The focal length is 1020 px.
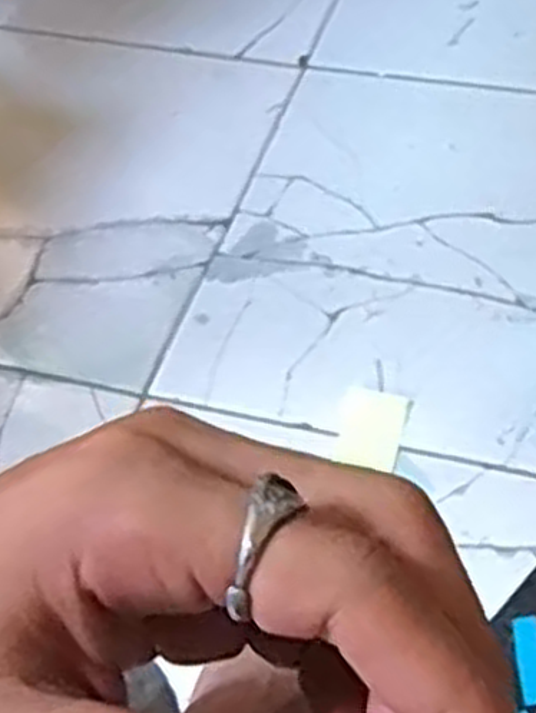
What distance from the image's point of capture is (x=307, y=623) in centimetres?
16.8

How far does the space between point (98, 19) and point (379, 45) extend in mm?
316

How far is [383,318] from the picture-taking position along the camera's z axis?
0.786 metres

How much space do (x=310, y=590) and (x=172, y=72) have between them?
35.98 inches

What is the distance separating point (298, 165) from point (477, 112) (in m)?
0.169

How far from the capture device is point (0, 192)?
95.0 centimetres

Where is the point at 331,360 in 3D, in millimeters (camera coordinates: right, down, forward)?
(49, 2, 771)

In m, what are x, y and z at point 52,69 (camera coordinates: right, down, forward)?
(-0.222, -0.299, 1.053)

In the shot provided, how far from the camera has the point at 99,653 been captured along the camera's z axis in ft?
0.598

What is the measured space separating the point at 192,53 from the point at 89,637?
915mm

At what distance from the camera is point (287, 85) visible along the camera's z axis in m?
0.959

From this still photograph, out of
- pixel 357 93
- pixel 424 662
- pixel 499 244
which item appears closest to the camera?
pixel 424 662

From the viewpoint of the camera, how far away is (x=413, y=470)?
2.319 feet

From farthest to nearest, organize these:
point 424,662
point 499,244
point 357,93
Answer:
point 357,93, point 499,244, point 424,662

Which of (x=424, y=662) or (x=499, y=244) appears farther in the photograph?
(x=499, y=244)

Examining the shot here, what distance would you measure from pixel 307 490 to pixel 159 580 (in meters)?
0.034

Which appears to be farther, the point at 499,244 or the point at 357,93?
the point at 357,93

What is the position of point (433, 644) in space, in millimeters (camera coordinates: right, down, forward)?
(26, 45, 164)

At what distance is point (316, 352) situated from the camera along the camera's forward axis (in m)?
0.778

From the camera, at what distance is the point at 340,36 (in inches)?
38.56

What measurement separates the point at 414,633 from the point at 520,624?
1.166 ft

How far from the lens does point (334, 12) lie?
1006mm

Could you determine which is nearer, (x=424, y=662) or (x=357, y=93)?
(x=424, y=662)
